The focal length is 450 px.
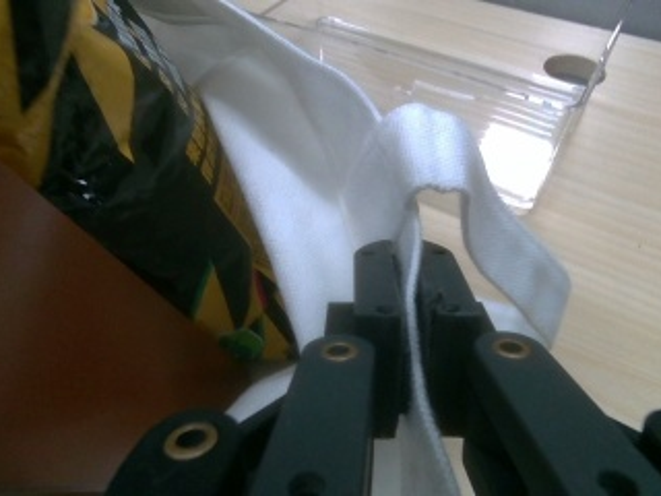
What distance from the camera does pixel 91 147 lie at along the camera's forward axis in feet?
0.365

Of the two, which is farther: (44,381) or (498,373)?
(44,381)

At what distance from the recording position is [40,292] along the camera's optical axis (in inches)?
4.04

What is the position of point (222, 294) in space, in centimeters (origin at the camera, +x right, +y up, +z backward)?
(-3.7, -1.6, -15.7)

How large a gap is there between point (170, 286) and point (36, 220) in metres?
0.044

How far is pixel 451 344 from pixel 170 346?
9.6cm

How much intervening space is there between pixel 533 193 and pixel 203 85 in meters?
0.207

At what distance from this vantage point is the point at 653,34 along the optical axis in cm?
159.3

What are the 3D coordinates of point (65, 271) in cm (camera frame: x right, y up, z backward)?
(-6.1, -0.5, -10.7)

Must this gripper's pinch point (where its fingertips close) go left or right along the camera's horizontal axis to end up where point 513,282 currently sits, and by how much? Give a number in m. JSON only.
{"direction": "right", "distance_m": 0.051}

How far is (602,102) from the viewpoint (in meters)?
0.330

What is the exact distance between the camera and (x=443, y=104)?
0.338 meters

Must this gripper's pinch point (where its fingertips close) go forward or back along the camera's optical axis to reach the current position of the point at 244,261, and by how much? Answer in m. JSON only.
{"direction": "forward", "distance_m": 0.055}

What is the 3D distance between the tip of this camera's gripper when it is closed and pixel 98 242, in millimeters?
74

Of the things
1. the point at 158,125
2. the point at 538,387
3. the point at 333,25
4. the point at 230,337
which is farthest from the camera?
the point at 333,25

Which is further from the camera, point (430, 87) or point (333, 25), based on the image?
point (333, 25)

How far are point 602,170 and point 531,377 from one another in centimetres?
27.8

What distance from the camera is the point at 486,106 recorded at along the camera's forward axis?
33.4 cm

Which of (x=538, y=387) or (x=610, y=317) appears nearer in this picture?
(x=538, y=387)

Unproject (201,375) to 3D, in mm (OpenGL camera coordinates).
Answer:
(-44, -44, -157)

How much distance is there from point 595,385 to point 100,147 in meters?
0.219

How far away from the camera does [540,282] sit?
6.44 inches

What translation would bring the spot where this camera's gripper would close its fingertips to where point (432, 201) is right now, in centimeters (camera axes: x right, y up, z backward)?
(4.8, 3.6, -16.4)

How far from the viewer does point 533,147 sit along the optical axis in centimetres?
30.3

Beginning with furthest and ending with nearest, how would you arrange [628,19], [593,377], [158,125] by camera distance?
[628,19] → [593,377] → [158,125]

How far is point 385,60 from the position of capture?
380 mm

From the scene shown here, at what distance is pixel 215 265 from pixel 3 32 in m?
0.081
